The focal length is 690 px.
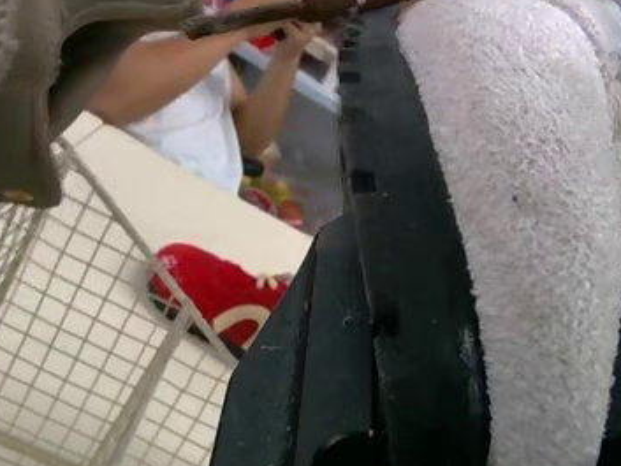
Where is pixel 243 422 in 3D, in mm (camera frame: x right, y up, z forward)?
(-6, -17, 63)

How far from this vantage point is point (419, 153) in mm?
71

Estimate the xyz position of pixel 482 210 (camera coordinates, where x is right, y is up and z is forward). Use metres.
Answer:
(0.016, 0.002, 0.061)

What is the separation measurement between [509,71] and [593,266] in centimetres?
2.0

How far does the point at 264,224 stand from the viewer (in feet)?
2.509

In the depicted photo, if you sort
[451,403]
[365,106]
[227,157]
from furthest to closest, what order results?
1. [227,157]
2. [365,106]
3. [451,403]

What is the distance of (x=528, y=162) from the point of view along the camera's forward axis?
61mm

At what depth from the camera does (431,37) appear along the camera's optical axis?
7.3 cm

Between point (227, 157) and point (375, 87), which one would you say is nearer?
point (375, 87)

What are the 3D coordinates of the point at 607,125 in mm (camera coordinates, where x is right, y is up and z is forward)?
(30, 11, 66)

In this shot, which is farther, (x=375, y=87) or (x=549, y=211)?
(x=375, y=87)

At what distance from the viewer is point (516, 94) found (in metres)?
0.064

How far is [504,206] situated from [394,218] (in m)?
0.011

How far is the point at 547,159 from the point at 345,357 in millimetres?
26

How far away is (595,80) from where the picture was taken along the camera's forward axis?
0.067 metres

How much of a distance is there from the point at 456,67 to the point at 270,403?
0.037 metres

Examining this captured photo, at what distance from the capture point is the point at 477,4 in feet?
0.238

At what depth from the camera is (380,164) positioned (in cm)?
7.1

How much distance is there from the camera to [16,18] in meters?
0.102

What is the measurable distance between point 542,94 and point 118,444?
21.6cm

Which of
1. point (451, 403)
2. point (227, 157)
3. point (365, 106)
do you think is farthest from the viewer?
point (227, 157)
